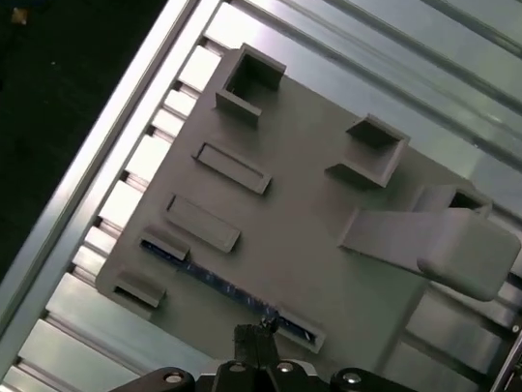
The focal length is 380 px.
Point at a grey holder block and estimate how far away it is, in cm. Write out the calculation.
Location: (450, 247)
Edge pixels: (419, 274), (444, 210)
Size in the image = √((444 - 419)² + (274 - 210)²) = 69 px
Actual size ≈ 2.8 cm
Distance = focal length · actual size / size in the image = 380 · 2.8 / 69 = 15.4 cm
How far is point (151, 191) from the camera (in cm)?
28.1
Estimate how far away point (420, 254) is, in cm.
15.8
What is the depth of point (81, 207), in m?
0.288
